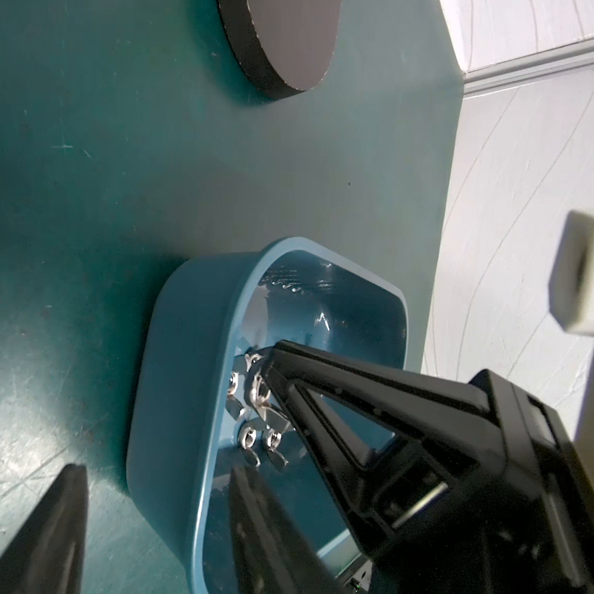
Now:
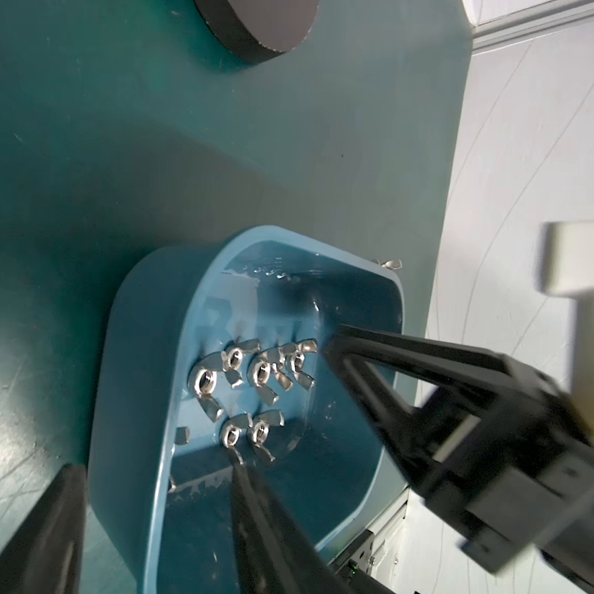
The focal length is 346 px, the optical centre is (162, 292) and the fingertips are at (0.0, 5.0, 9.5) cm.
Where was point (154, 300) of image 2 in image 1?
[200, 298]
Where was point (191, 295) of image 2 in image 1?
[237, 297]
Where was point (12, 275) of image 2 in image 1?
[74, 272]
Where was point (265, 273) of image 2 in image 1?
[282, 285]
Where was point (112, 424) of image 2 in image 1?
[152, 415]
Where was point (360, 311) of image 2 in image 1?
[365, 326]
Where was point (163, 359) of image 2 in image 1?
[212, 355]
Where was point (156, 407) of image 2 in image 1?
[202, 401]
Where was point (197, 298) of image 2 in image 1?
[241, 300]
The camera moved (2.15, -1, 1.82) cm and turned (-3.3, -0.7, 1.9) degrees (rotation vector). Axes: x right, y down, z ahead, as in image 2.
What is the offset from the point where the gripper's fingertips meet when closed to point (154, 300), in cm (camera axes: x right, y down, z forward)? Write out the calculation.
Same point in image 1: (200, 298)
Lens distortion: small
Corrected for the turn = (200, 298) rotated by (3.3, 0.7, -1.9) degrees = (204, 277)
Disparity in x = 204 - 154 = 50 px
Pixels from centre = 204 - 162 = 42 px
Depth = (focal length · move right - pixels from centre · move ahead) / disparity = (346 · 2.15 - 42 · 1.82) / 50 = (743.9 - 76.44) / 50 = 667.46 / 50 = 13.3 cm
Right of the camera = (x - centre x) · depth / focal length = (154 - 162) · 13.3 / 346 = -0.3 cm
Down from the camera = (y - centre y) · depth / focal length = (300 - 292) · 13.3 / 346 = 0.3 cm
From the fingertips = (right, down, depth) - fingertips = (-0.3, 0.3, 13.3) - (0.0, 5.0, 9.5) = (-0.3, -4.7, 3.8) cm
Between the fingers? no
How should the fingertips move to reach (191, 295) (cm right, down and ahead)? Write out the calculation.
Same point in image 1: (237, 297)
Lens distortion: small
Corrected for the turn = (237, 297) rotated by (3.3, 0.7, -1.9) degrees = (241, 274)
Disparity in x = 241 - 191 = 50 px
Pixels from centre = 241 - 162 = 79 px
Depth = (focal length · move right - pixels from centre · move ahead) / disparity = (346 · 2.15 - 79 · 1.82) / 50 = (743.9 - 143.78) / 50 = 600.12 / 50 = 12.0 cm
Right of the camera = (x - centre x) · depth / focal length = (191 - 162) · 12.0 / 346 = 1.0 cm
Down from the camera = (y - centre y) · depth / focal length = (295 - 292) · 12.0 / 346 = 0.1 cm
From the fingertips = (right, down, depth) - fingertips = (1.0, 0.1, 12.0) - (0.0, 5.0, 9.5) = (1.0, -4.9, 2.5) cm
Between the fingers? no
